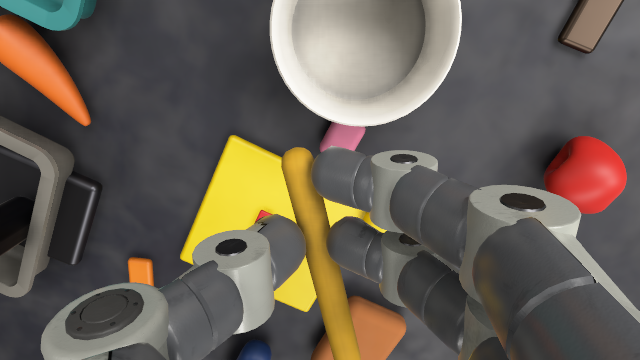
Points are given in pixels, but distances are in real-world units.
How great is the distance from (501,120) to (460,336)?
0.753ft

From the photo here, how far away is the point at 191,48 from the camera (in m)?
0.280

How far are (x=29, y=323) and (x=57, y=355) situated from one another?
0.397 meters

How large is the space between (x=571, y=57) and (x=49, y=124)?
0.404m

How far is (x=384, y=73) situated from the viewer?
278 millimetres

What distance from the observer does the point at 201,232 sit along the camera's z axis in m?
0.328

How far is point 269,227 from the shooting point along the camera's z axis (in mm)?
142

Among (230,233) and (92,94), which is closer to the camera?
(230,233)

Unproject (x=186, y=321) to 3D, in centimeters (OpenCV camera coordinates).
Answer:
(-3.6, 3.9, 10.3)

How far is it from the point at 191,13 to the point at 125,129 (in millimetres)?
108

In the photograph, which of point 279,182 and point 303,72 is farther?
point 279,182

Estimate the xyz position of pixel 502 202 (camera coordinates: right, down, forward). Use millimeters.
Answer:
(42, 5, 87)

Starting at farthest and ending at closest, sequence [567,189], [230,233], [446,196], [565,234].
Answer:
[567,189], [230,233], [446,196], [565,234]

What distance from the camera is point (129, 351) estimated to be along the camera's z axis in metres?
0.085

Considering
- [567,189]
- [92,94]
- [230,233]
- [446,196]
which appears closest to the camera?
[446,196]

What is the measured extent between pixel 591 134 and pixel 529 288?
0.955 ft

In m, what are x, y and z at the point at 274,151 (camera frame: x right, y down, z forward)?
(-0.037, -0.023, 0.307)

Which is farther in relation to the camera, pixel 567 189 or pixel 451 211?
pixel 567 189

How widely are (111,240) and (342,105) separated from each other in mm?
247

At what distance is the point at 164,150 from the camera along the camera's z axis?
310mm

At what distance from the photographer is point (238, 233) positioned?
0.137 meters

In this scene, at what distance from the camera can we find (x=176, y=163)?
314 mm

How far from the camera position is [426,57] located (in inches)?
9.84
